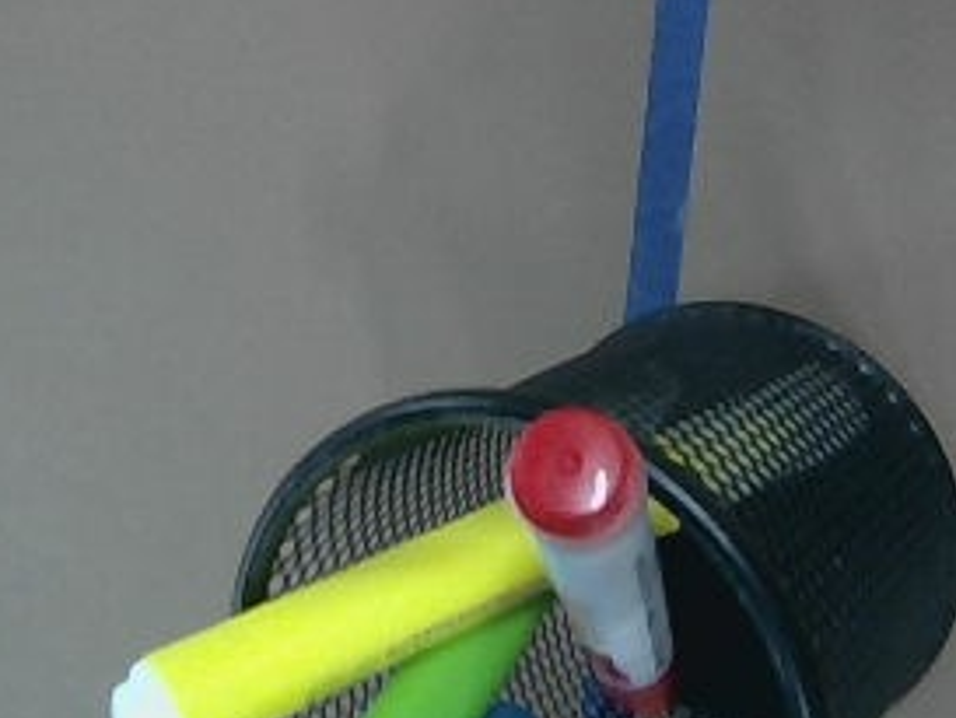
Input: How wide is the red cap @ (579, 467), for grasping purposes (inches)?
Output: 0.6 in
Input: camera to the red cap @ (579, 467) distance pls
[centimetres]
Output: 19.6 cm
